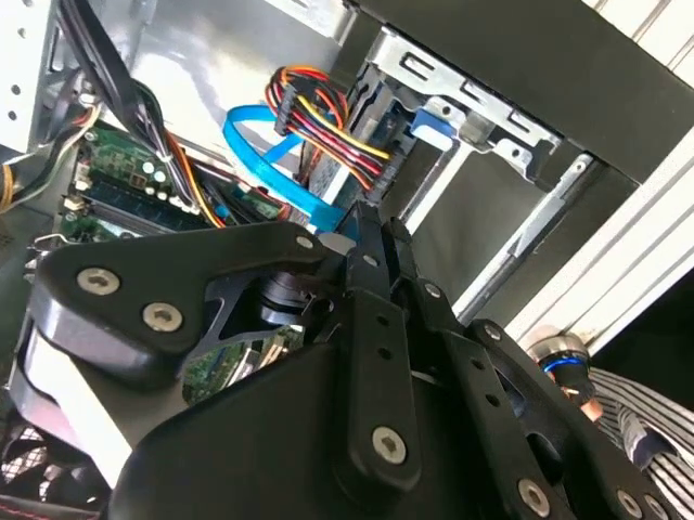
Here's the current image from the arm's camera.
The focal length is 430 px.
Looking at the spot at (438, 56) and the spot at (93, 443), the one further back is the spot at (438, 56).
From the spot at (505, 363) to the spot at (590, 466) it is 3.1 centimetres.
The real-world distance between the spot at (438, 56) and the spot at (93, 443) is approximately 14.4 centimetres.
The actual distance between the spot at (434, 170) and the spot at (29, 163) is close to 30.2 centimetres.
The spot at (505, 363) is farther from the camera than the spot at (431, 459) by 3.7 centimetres.
